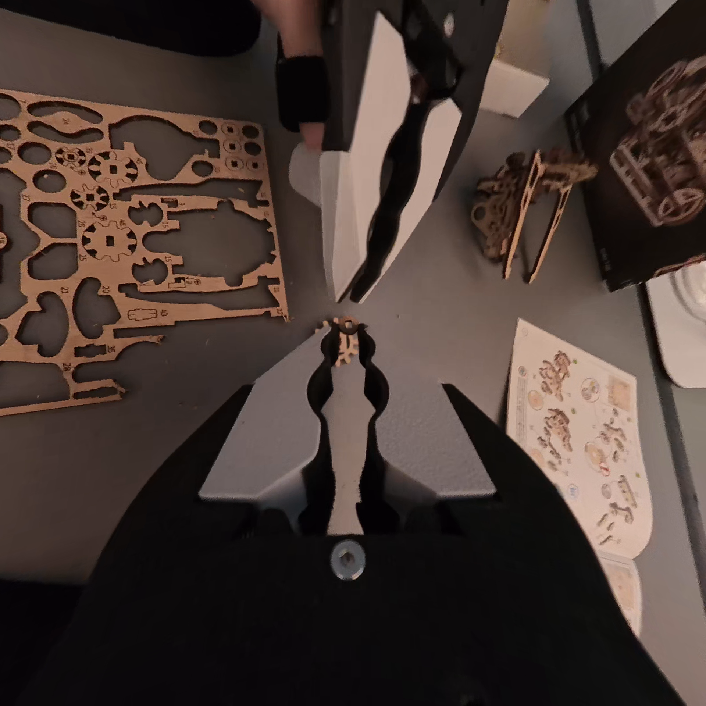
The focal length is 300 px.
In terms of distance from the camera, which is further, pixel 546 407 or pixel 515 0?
pixel 515 0

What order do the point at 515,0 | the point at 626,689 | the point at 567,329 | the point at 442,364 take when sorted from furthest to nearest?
1. the point at 515,0
2. the point at 567,329
3. the point at 442,364
4. the point at 626,689

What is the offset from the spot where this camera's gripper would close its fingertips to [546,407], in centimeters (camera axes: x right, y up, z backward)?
(15.1, -5.5, -7.5)

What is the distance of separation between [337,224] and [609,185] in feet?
0.99

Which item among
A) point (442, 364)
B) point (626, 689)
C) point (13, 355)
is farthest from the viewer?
point (442, 364)

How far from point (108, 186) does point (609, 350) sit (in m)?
0.39

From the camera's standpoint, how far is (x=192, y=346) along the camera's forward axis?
0.16 metres

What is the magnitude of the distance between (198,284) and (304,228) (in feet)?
0.25

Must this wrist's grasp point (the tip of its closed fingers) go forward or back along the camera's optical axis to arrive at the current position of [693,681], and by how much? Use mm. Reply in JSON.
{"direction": "forward", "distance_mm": 75}

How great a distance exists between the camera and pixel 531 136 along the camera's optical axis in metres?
0.29

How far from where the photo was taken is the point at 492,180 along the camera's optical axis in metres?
0.21

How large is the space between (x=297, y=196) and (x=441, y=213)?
11.3 centimetres

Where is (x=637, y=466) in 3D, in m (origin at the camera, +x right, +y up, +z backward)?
(0.232, -0.093, -0.242)

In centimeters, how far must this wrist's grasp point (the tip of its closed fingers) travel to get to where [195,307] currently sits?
8.4

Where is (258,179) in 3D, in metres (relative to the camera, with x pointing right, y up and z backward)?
(-0.059, 0.108, -0.185)

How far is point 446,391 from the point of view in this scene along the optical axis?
0.09 meters

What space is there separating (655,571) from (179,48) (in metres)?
0.51

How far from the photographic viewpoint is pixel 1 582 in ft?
0.39

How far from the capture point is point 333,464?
173 millimetres

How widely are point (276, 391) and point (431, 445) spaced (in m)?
0.05

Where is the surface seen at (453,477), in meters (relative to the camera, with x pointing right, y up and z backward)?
(0.023, -0.028, -0.068)

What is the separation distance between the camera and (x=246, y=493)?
6.4 centimetres

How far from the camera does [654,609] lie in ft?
0.75

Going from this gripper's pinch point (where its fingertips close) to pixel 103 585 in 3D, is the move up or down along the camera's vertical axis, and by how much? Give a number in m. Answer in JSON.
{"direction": "down", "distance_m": 0.053}

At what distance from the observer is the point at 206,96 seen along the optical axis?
0.19 meters

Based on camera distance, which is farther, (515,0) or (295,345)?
(515,0)
